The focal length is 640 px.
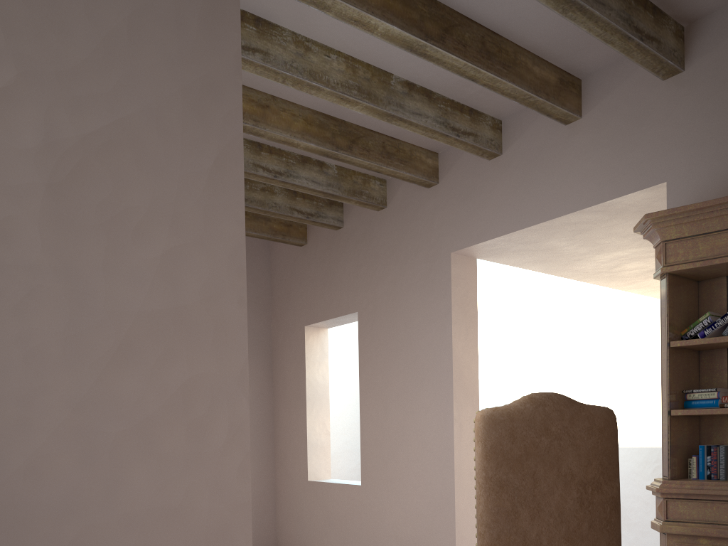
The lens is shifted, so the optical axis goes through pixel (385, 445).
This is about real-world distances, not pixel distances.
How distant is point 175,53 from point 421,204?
3.74 meters

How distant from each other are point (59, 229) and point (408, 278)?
388cm

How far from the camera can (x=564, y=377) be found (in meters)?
6.92

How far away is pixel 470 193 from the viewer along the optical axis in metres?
3.94

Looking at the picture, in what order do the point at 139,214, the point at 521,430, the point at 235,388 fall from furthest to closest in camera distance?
the point at 521,430 > the point at 235,388 > the point at 139,214

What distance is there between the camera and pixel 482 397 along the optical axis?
7860mm

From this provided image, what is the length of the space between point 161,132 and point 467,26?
258 centimetres

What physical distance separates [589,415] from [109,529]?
1767mm

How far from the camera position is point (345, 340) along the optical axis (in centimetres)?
916

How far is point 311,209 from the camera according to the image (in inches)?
189

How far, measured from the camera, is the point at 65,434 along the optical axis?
27.0 inches

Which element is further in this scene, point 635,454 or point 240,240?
point 635,454

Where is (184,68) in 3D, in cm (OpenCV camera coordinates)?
(-24, -45, 76)

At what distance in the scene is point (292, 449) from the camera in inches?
224

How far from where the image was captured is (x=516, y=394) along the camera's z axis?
24.4ft

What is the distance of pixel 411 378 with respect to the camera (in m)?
4.42

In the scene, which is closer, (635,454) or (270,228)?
(270,228)

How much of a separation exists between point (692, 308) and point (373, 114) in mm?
1809

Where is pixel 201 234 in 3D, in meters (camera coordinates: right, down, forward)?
(-0.22, -0.25, 0.78)

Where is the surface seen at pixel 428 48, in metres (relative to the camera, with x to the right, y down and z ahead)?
(0.18, -1.66, 2.69)

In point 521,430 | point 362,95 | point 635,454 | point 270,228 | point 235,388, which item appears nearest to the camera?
point 235,388

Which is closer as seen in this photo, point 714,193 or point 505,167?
point 714,193

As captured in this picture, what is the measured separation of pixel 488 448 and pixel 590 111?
84.9 inches
